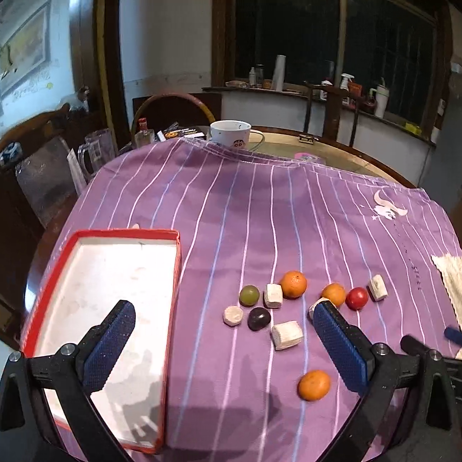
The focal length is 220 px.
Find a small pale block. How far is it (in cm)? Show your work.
Position in the image: (272, 295)
Edges: (273, 283), (273, 309)
Span in the image = 309 - 283 = 26 px
Physical span ≈ 3.3 cm
Depth = focal length · physical span / span in the image = 220 · 3.3 / 26 = 27.9 cm
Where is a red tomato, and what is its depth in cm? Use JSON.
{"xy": [357, 297], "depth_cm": 25.1}
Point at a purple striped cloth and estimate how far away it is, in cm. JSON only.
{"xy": [261, 220], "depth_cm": 38.6}
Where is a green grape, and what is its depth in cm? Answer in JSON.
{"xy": [249, 295], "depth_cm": 26.2}
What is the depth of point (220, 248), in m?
0.335
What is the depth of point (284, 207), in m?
0.421
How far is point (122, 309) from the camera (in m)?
0.096
